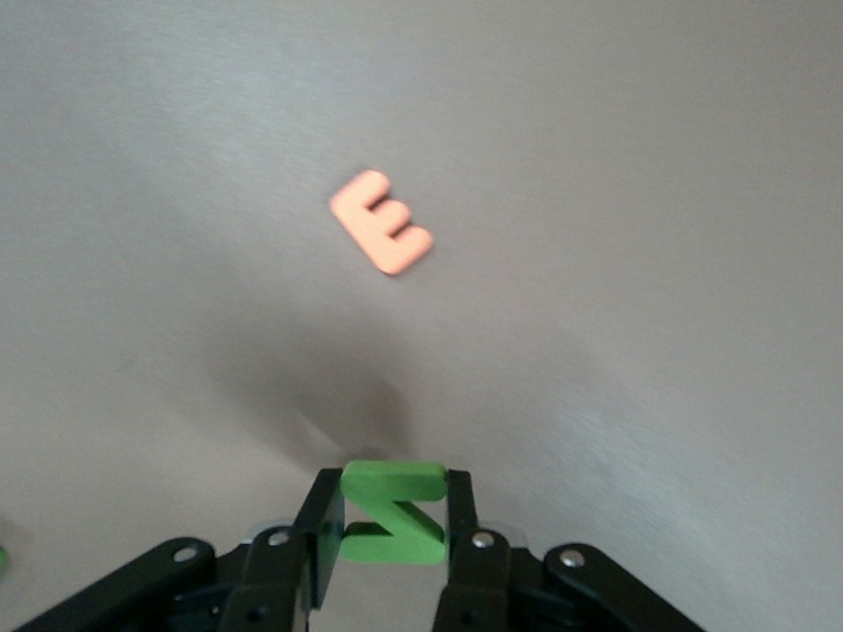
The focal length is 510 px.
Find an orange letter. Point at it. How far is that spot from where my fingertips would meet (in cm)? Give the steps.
Where the fingertips would meet: pixel (393, 514), depth ≈ 16.4 cm
Orange letter: pixel (393, 246), depth ≈ 17.2 cm
Ahead = object depth - fingertip depth = 17.2 - 16.4 = 0.8 cm
Right of the fingertips ≈ -0.1 cm
Down from the fingertips ≈ -8.7 cm
Distance = sqrt(ahead^2 + right^2 + down^2) = sqrt(0.8^2 + (-0.1)^2 + (-8.7)^2) = 8.7 cm
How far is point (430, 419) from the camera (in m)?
0.19
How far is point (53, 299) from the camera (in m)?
0.17
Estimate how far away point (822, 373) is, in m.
0.20
